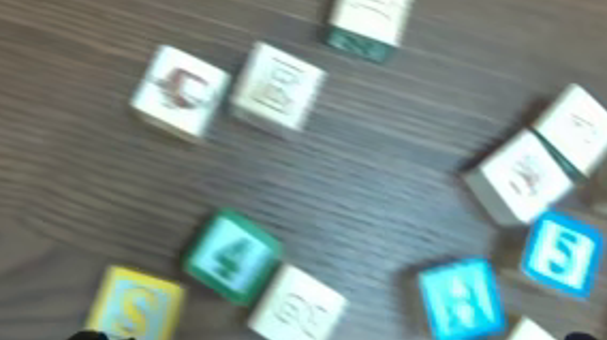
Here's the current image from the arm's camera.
In the camera's view, should the gripper head left or right to get from the blue cube at column 460, row 296 to the green-faced cube at column 234, row 257?
Left
A list of the two items meant to run from left to right was accidentally written right to left. Which item heads that mistaken list, the blue cube at column 460, row 296 or the green-faced cube at column 234, row 257?
The blue cube
